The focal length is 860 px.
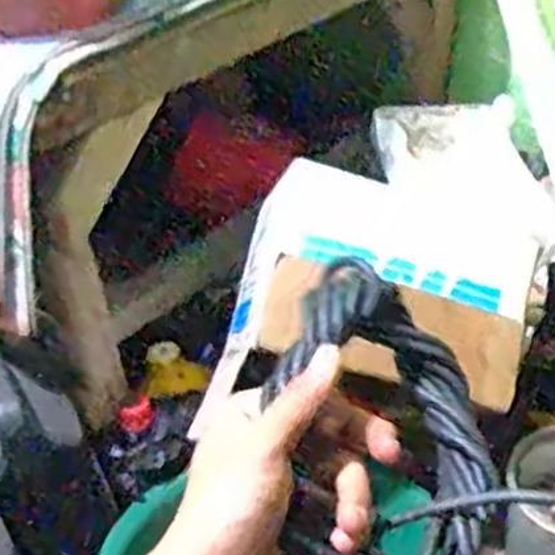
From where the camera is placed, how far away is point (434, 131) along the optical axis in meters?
1.223

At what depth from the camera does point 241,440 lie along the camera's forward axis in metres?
0.370

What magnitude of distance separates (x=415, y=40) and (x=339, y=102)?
136mm

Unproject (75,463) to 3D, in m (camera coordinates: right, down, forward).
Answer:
(-0.219, 0.205, 0.946)

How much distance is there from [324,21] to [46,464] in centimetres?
58.4

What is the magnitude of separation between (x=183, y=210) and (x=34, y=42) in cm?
28.1

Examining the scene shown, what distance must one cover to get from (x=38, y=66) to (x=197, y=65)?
19.0 centimetres

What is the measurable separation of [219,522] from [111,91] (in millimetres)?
570

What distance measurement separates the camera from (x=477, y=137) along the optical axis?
4.005ft

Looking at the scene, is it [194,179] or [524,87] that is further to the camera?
[524,87]

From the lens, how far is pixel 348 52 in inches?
42.84

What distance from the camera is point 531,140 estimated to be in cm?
118.9

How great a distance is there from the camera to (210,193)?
41.12 inches

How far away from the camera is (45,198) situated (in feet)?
2.764

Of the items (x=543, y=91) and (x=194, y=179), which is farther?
(x=543, y=91)

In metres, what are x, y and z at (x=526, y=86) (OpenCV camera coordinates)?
(0.333, -0.252, 1.153)

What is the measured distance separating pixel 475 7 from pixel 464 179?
0.238m

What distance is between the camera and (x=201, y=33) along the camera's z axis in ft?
2.951

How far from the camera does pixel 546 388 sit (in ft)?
3.174

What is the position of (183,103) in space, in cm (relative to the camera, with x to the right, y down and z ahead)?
(-9.4, -17.7, 94.2)
